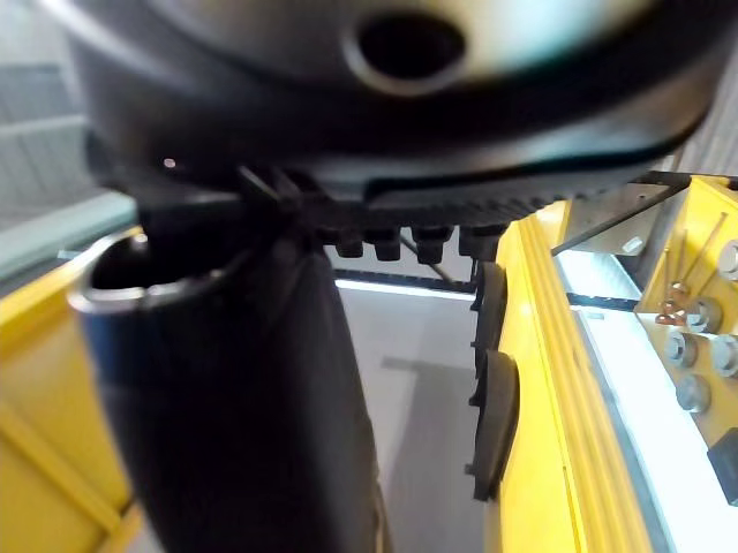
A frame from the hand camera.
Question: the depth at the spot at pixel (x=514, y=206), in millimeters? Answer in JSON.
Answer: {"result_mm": 66}

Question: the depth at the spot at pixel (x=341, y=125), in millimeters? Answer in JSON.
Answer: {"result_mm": 51}

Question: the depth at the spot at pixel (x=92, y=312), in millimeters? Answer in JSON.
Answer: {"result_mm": 44}

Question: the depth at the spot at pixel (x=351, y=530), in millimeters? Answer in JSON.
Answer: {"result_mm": 73}

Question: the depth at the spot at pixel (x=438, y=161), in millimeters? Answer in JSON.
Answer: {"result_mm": 56}

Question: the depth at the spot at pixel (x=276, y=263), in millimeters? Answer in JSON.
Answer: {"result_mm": 56}

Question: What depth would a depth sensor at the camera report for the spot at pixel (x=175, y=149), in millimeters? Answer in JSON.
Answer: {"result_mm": 53}

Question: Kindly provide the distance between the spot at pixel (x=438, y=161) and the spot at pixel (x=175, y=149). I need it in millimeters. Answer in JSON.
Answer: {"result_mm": 41}

